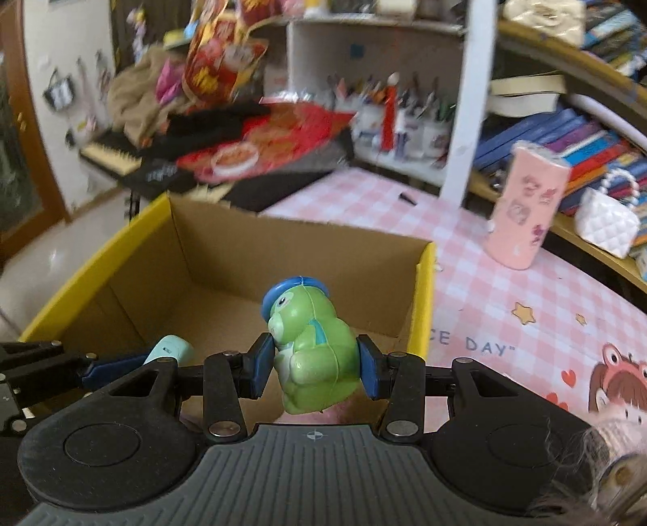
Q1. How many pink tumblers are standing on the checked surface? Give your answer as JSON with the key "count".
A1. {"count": 1}

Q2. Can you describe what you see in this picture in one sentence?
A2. A black gripper holds a small green figure with a blue cap above an open cardboard box with yellow edges, beside a pink checked surface and shelves of books in a cluttered room.

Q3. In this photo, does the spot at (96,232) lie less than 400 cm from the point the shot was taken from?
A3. Yes.

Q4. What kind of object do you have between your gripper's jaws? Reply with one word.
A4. Toy

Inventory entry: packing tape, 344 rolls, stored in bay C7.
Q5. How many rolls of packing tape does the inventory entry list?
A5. The entry lists 344 rolls of packing tape.

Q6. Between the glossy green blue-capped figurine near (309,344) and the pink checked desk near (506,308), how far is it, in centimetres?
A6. 29.6 cm.

